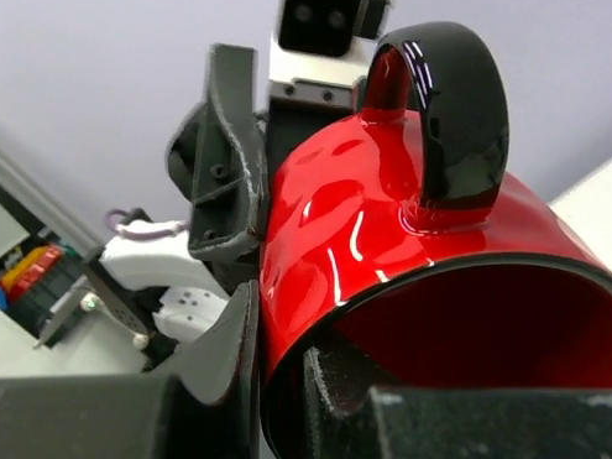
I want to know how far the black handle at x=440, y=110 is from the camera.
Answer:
I'd say 8.8 centimetres.
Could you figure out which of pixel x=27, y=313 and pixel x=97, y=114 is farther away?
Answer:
Pixel x=27, y=313 is more distant.
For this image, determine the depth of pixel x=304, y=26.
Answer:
24.7 centimetres or so.
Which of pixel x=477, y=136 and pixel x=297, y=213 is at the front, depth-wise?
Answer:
Closer: pixel x=477, y=136
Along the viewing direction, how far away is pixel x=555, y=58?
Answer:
It's roughly 66.2 centimetres from the lens.
